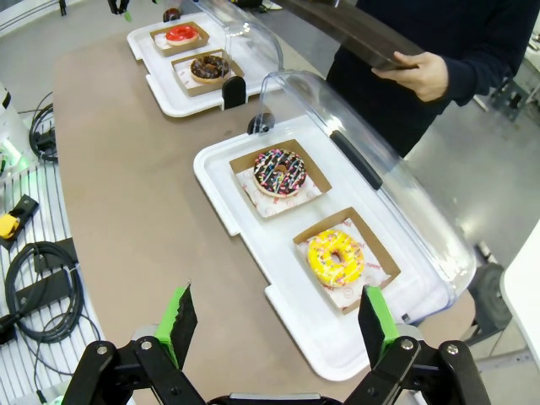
Q: Please report the distance between the lens and the surface at 59,237. A rough figure will do.
A: 23 inches
Q: Please report the distance between the lens and the yellow donut @ 337,257. A rough figure will do.
A: 18 inches
Q: Please report the distance between the lens and the surface at 87,78. A rough figure will do.
A: 26 inches
Q: Please report the distance between the lens and the surface at 268,290. A rough figure will do.
A: 17 inches
Q: Please report the distance between the lens and the surface at 445,25. A rough figure will do.
A: 18 inches
Q: Please report the distance between the lens and the surface at 454,336. A rough figure will do.
A: 18 inches
